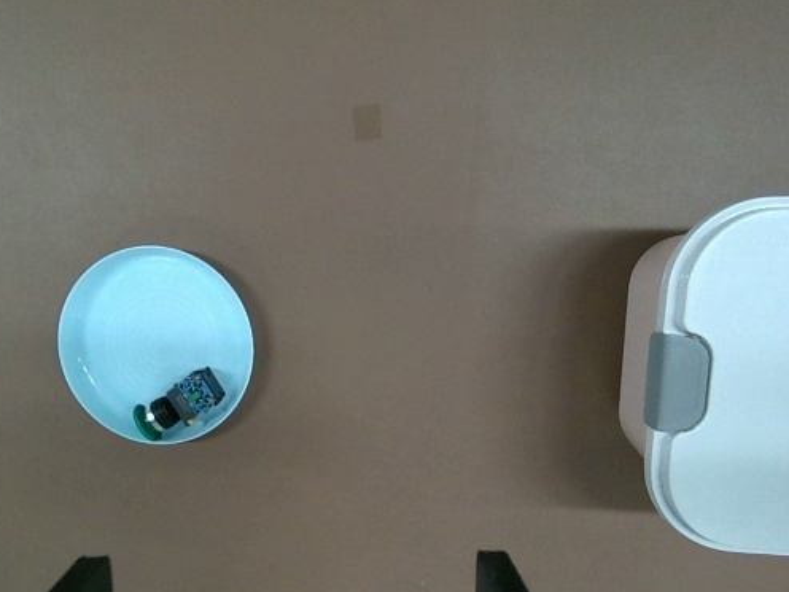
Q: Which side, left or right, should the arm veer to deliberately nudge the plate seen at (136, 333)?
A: Left
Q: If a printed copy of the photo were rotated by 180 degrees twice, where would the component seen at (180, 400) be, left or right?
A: Left
